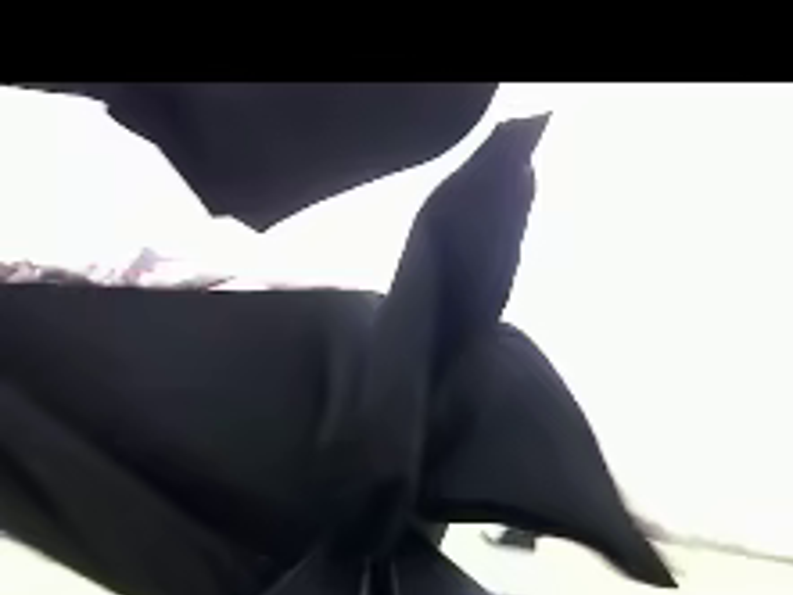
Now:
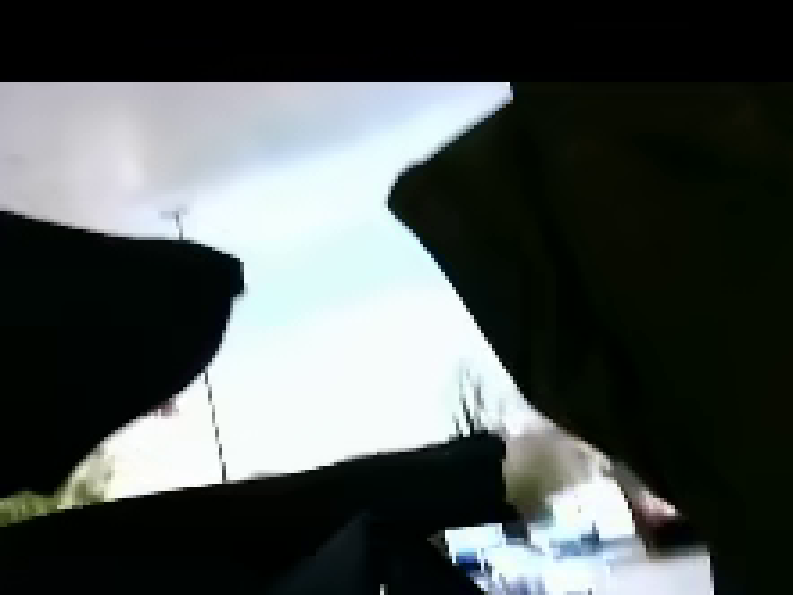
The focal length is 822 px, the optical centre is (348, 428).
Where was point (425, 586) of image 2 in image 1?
on the gripper
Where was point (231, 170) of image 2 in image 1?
out of view
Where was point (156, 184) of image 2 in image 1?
out of view
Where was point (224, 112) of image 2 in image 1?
out of view
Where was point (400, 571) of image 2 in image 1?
on the gripper
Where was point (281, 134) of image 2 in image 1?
out of view
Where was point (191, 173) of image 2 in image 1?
out of view
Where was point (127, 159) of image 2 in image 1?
out of view
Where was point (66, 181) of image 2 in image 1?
out of view
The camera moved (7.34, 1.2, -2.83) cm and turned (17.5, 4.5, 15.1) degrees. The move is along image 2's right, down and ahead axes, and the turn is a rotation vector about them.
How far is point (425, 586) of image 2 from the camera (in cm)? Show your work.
Match in image 1: it moves with the camera, so can't triangulate
Depth by eye: about 12.8 cm
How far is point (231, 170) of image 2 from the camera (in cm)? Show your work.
Match in image 1: out of view, so can't triangulate
Depth by eye: about 52.6 cm
